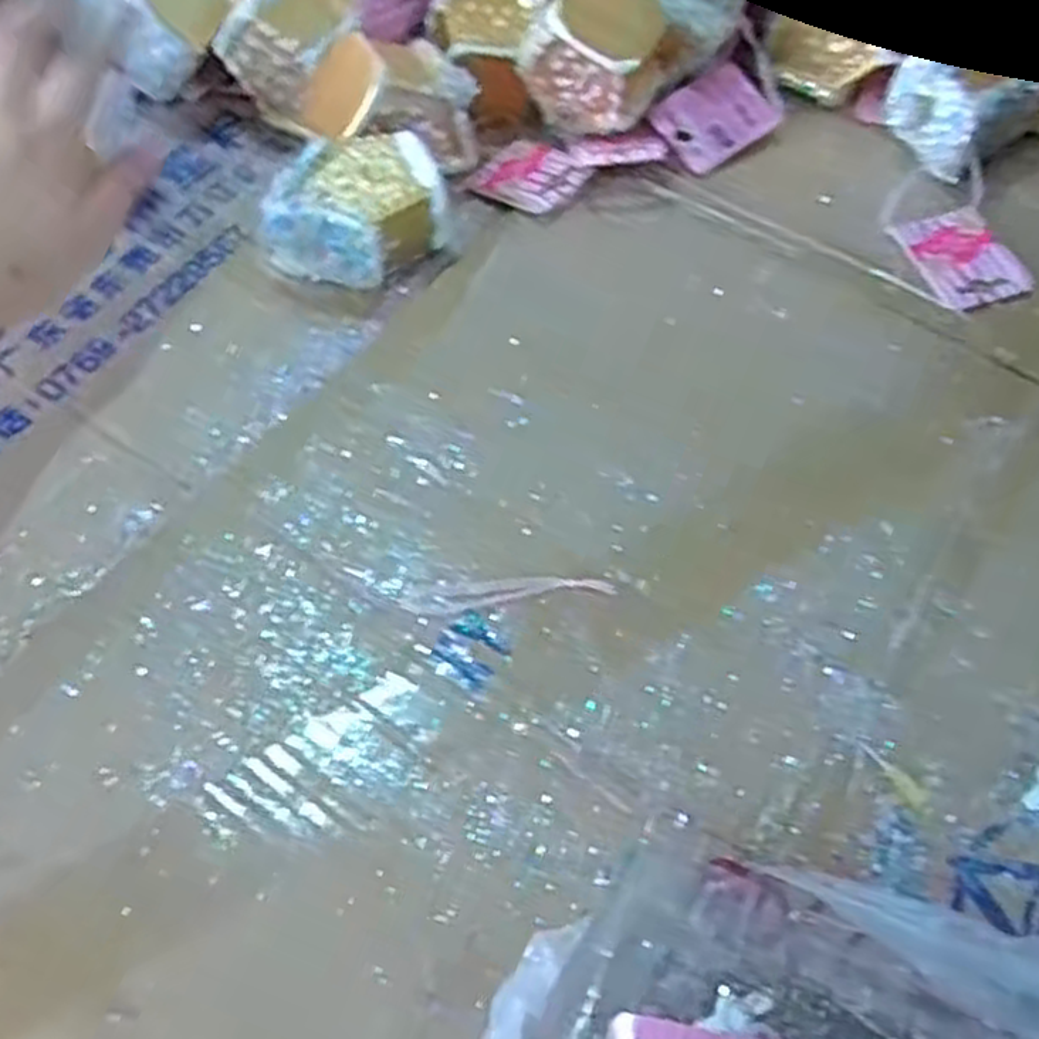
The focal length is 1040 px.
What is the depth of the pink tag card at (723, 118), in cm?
55.4
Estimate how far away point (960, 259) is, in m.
0.511
